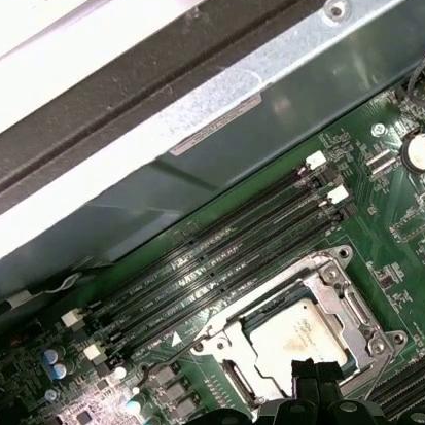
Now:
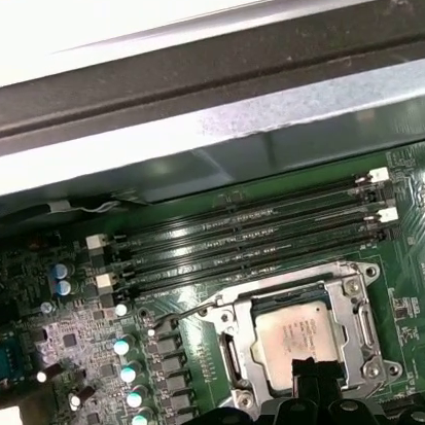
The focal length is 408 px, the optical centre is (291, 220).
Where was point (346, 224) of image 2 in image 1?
[304, 217]
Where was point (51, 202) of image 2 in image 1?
[10, 297]
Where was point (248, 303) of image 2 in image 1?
[237, 323]
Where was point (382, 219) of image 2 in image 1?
[334, 201]
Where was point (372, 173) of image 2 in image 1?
[308, 160]
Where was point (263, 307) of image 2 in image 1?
[254, 322]
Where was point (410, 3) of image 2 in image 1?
[205, 14]
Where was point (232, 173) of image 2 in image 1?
[177, 208]
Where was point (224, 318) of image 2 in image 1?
[220, 346]
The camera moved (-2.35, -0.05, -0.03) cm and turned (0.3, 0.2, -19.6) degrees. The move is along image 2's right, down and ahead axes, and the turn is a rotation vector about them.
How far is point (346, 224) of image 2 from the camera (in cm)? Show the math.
In image 1: (304, 217)
Lens distortion: small
Corrected for the turn = (304, 217) rotated by (-0.3, -0.2, 19.6) degrees = (302, 223)
Parallax in x = 302 - 346 = -44 px
Pixels from centre = 302 - 291 = 11 px
Depth = (focal length * move right - pixels from centre * move ahead) / parallax = (408 * (-2.35) - 11 * (-0.03)) / (-44) = (-958.8 - (-0.33)) / (-44) = -958.47 / (-44) = 21.8 cm
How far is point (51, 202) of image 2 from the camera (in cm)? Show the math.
In image 1: (10, 297)
Lens distortion: small
Corrected for the turn = (10, 297) rotated by (-0.3, -0.2, 19.6) degrees = (-2, 200)
Parallax in x = -2 - 51 = -53 px
Pixels from centre = -2 - 291 = -293 px
Depth = (focal length * move right - pixels from centre * move ahead) / parallax = (408 * (-2.35) - (-293) * (-0.03)) / (-53) = (-958.8 - 8.79) / (-53) = -967.59 / (-53) = 18.3 cm
